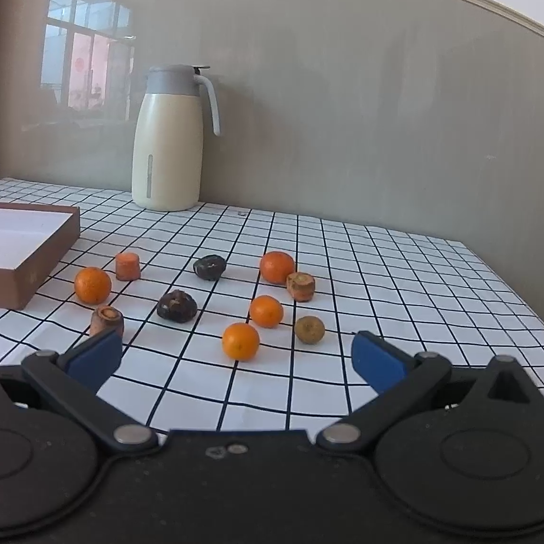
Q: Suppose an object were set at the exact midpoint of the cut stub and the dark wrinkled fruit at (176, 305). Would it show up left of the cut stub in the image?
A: yes
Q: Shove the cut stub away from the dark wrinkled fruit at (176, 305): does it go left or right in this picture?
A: right
